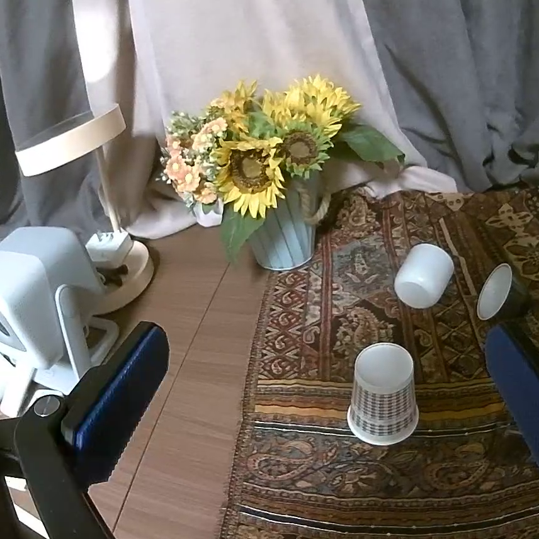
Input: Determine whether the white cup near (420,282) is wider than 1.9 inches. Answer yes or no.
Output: yes
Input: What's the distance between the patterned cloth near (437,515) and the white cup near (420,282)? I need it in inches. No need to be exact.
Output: 11 inches
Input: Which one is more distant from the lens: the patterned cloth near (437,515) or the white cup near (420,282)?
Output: the white cup
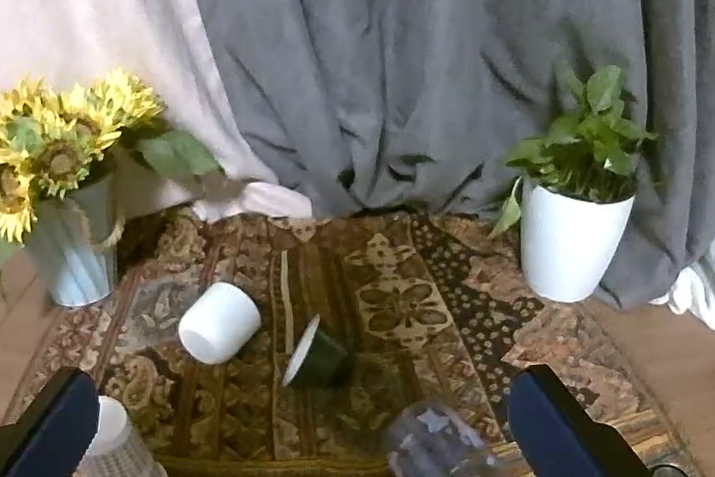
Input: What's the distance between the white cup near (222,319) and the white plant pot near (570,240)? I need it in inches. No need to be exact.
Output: 15 inches
